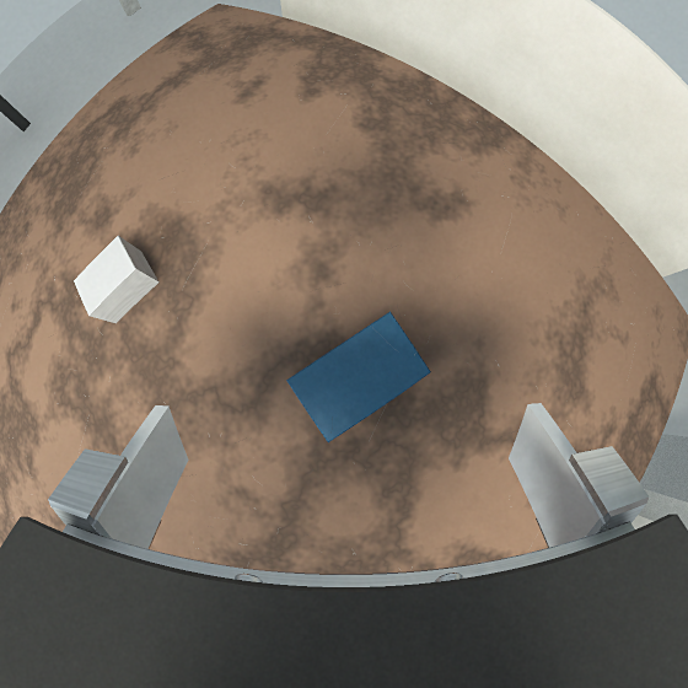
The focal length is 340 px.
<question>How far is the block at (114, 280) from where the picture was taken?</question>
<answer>20.8 centimeters.</answer>
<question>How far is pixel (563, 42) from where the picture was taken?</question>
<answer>21.9 centimeters.</answer>
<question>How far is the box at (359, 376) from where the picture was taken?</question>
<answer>21.8 centimeters.</answer>
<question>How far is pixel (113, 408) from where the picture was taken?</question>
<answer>23.6 centimeters.</answer>
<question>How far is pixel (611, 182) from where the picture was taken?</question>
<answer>34.3 centimeters.</answer>
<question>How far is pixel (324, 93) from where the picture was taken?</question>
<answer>27.2 centimeters.</answer>
